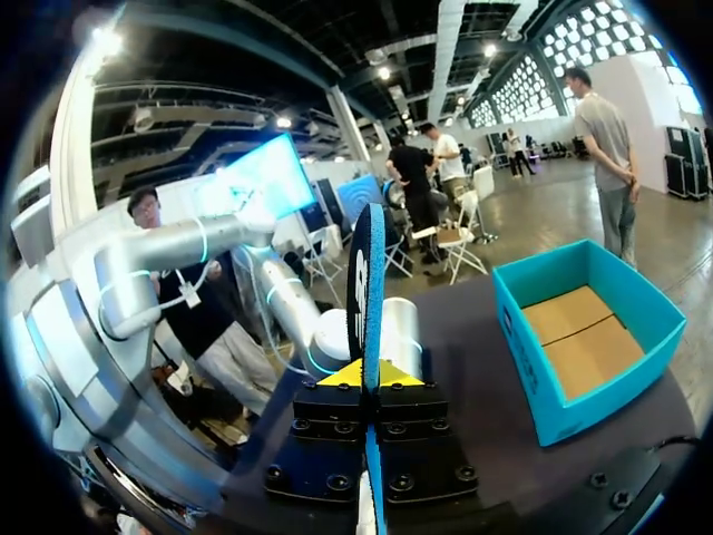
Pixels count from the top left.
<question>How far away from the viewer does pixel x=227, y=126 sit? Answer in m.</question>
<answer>3.95</answer>
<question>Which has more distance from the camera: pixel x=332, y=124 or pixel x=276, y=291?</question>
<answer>pixel x=332, y=124</answer>
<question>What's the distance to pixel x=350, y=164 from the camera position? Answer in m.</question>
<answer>5.89</answer>
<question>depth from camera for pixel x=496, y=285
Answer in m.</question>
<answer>0.48</answer>
